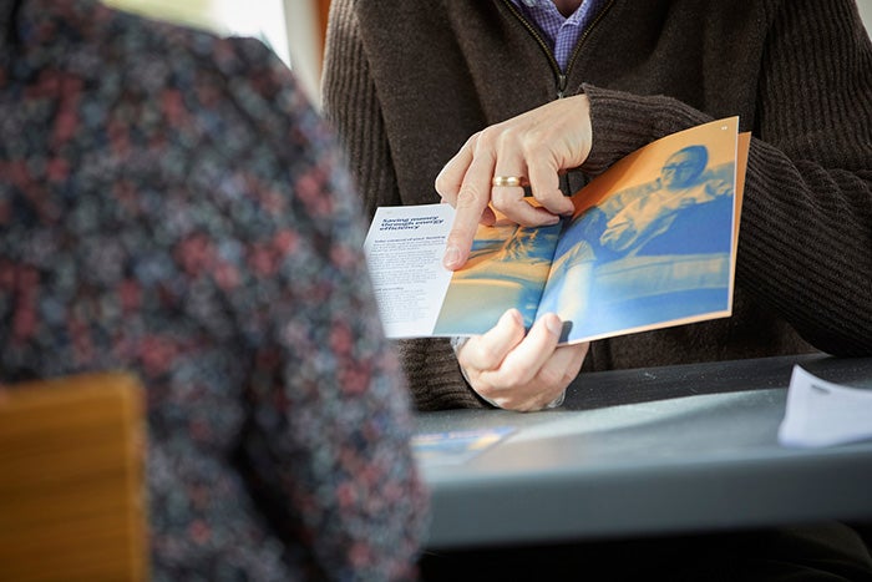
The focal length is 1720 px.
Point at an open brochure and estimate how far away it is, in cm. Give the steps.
Pixel: (582, 256)
Endpoints: (376, 297), (739, 214)
Apparent span = sqrt((739 - 376)**2 + (297 - 214)**2) = 372 px
Actual span ~ 27.0 cm
Distance from the camera = focal length * actual span / apparent span = 1720 * 27.0 / 372 = 124.8 cm
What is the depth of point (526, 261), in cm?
130.3
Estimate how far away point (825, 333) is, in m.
1.374
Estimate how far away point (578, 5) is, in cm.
167.8
